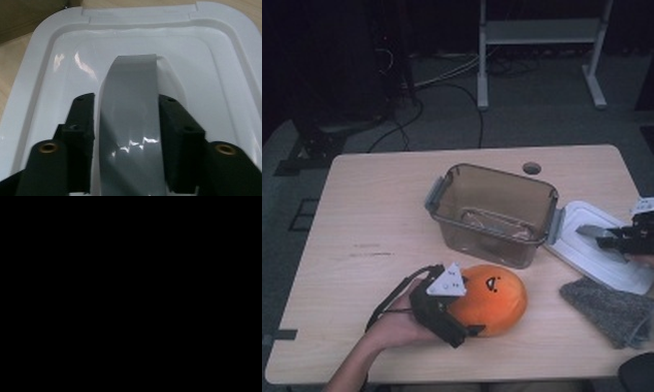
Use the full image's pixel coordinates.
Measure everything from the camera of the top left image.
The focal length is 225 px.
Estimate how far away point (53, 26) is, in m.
0.187
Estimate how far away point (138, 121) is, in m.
0.083
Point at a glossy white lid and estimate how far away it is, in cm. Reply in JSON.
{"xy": [244, 99], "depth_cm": 14.2}
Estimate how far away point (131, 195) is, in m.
0.074
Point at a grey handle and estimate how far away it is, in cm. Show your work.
Position in the image: (130, 126)
Edge pixels: (99, 140), (159, 136)
Size in the image = √((159 − 99)² + (140 − 136)²) = 60 px
Actual size ≈ 2.2 cm
Distance from the camera = focal length × actual size ÷ size in the image = 225 × 2.2 ÷ 60 = 8.3 cm
